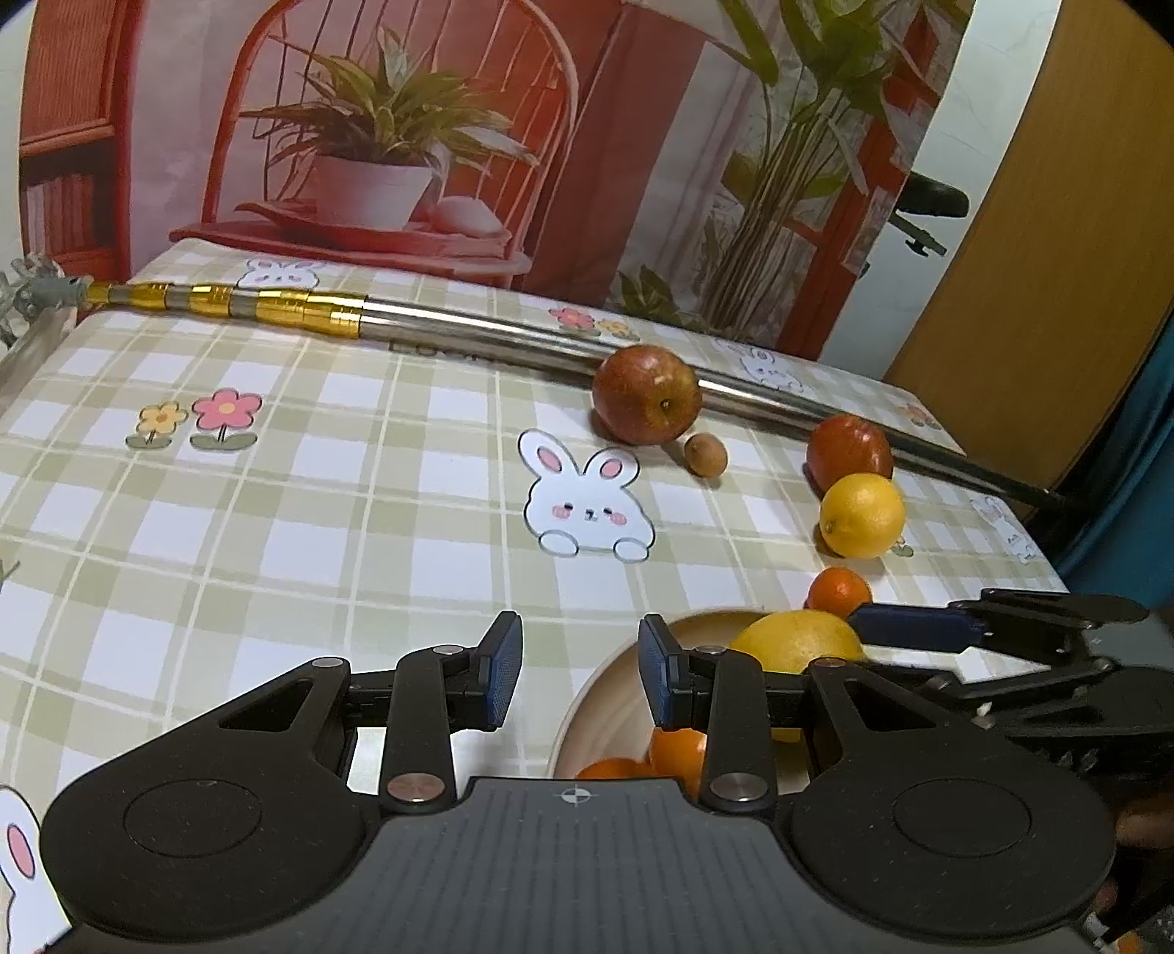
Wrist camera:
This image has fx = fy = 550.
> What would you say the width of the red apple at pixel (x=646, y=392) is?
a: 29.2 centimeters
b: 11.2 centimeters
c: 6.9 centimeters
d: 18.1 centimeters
c
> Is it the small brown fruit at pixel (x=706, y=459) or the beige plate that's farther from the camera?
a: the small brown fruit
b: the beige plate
a
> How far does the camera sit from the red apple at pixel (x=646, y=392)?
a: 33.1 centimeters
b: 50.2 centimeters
a
